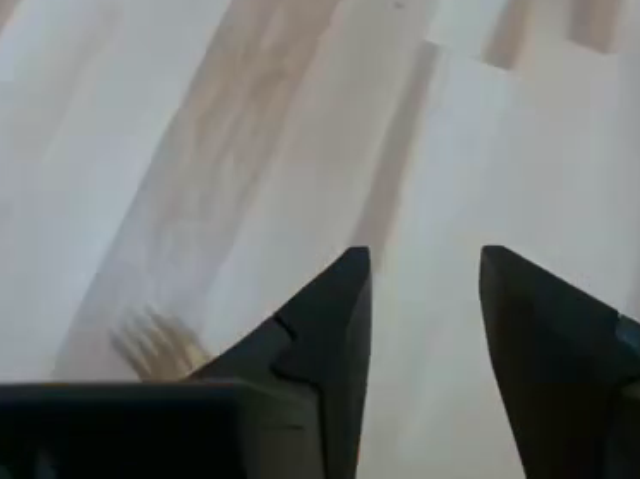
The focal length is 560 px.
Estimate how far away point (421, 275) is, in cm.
23.1
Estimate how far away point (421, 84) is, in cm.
25.6
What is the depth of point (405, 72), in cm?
25.8
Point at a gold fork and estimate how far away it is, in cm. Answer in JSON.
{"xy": [155, 342], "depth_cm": 21.5}
